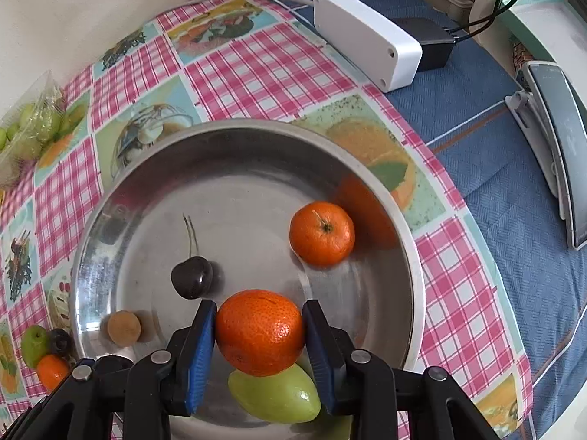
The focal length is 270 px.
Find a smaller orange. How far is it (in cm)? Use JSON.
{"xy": [322, 229], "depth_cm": 13.8}
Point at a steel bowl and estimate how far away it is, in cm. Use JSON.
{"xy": [240, 178], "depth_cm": 18.5}
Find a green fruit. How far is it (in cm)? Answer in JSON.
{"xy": [285, 397], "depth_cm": 12.0}
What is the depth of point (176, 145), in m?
0.171
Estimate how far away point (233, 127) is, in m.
0.161
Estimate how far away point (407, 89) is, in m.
0.173
